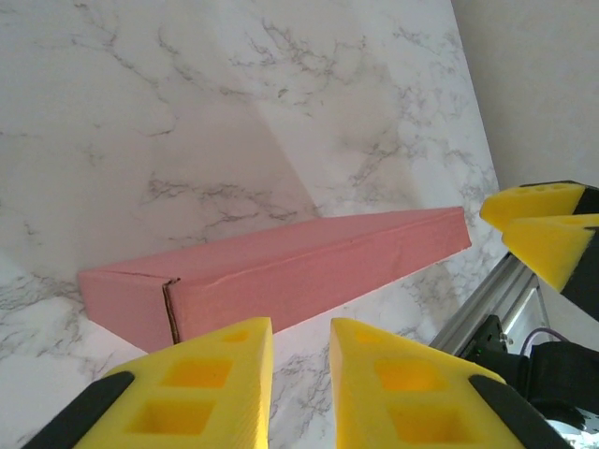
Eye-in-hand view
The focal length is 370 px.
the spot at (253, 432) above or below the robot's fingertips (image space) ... below
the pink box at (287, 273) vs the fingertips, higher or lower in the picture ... higher
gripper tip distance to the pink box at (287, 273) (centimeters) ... 4
